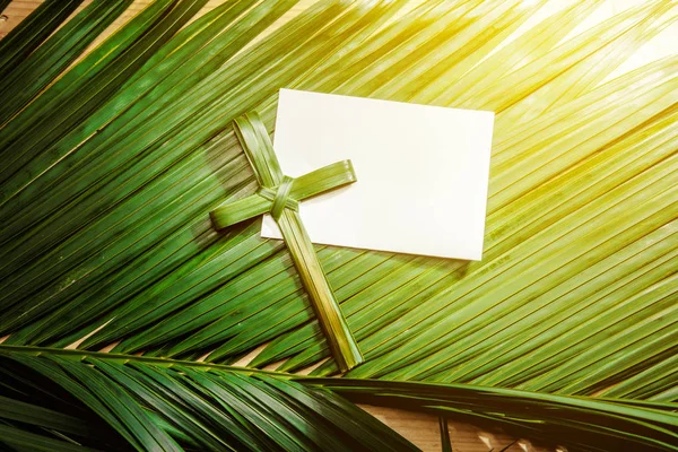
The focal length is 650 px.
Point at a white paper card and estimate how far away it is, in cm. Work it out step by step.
Location: (390, 173)
Edge pixels: (275, 137), (485, 202)
Span in the image = √((485 − 275)² + (202 − 137)²) = 220 px
True span ≈ 14.5 cm
Distance = focal length × true span / span in the image = 650 × 14.5 / 220 = 42.8 cm
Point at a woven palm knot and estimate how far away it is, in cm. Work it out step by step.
Location: (280, 198)
Edge pixels: (279, 217), (284, 176)
Span in the image = √((284 − 279)² + (217 − 176)²) = 41 px
True span ≈ 2.6 cm
Distance = focal length × true span / span in the image = 650 × 2.6 / 41 = 41.2 cm
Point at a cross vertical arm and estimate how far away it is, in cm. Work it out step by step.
Location: (293, 226)
Edge pixels: (248, 113), (351, 366)
Span in the image = √((351 − 248)² + (366 − 113)²) = 273 px
True span ≈ 17.7 cm
Distance = focal length × true span / span in the image = 650 × 17.7 / 273 = 42.1 cm
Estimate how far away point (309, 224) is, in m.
0.43
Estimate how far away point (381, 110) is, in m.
0.43
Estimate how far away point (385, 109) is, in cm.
43.0
